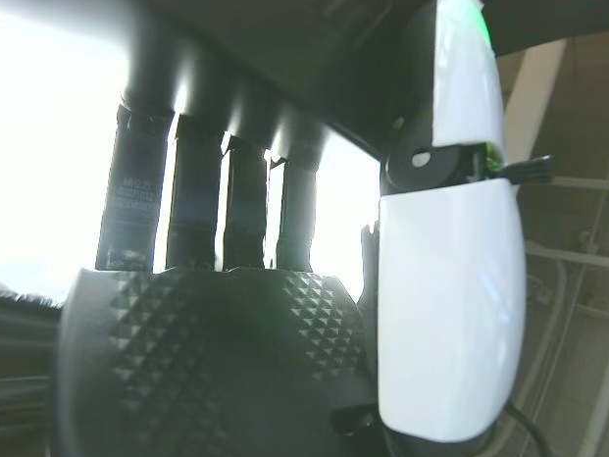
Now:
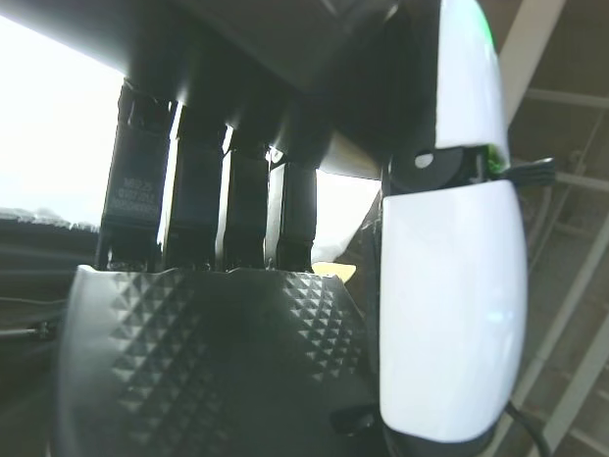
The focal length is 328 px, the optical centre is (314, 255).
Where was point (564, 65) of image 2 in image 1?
[559, 153]
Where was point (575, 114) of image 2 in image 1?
[577, 196]
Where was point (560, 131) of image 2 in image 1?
[565, 213]
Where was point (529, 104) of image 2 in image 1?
[529, 189]
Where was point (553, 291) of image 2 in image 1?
[586, 381]
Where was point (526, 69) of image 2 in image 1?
[522, 157]
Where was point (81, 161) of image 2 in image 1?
[35, 226]
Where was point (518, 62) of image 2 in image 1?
[513, 151]
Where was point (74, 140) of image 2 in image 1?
[28, 204]
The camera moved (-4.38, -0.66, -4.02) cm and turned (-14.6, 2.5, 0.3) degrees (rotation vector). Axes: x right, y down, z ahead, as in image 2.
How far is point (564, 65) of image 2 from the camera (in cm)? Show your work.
Match in image 1: (559, 153)
Lens distortion: too large to triangulate
Depth ≈ 197.3 cm
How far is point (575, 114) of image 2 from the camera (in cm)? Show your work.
Match in image 1: (577, 196)
Lens distortion: too large to triangulate
Depth ≈ 185.8 cm
